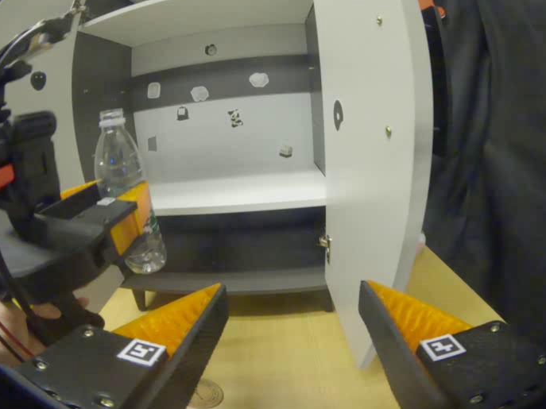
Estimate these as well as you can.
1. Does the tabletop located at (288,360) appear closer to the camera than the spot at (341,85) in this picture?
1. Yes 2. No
2.
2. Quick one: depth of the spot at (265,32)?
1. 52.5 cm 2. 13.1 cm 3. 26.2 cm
1.
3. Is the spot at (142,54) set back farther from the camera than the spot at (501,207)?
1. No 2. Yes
1.
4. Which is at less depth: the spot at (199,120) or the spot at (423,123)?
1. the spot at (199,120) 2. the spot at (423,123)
2.
